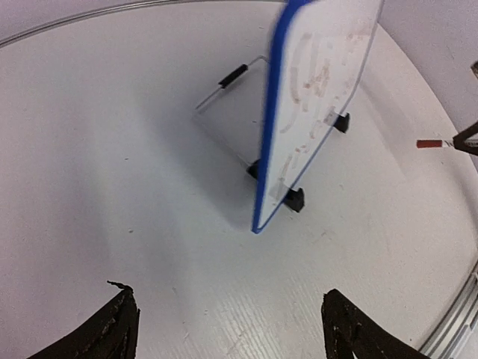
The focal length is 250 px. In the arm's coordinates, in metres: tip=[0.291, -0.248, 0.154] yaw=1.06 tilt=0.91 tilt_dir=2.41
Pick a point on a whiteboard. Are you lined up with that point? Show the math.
Whiteboard: at (323, 37)
Spot straight below the gripper: (191, 291)
Error right in the picture ≈ 0.040 m
Error up in the picture ≈ 0.127 m
Picture right, in the arm's axes = (cos(yaw), sin(yaw)) = (cos(1.06), sin(1.06)) = (0.489, 0.872)
Picture up, in the arm's axes = (-sin(yaw), cos(yaw)) = (-0.872, 0.489)
Move = error right × picture right + error up × picture up = 0.040 × (0.489, 0.872) + 0.127 × (-0.872, 0.489) = (-0.091, 0.097) m
Goal = tip + move = (0.291, -0.248) + (-0.091, 0.097) = (0.200, -0.151) m
Length of the move = √((-0.091)² + 0.097²) = 0.133 m
Lined up (within 0.02 m)? 0.133 ≥ 0.02, so no
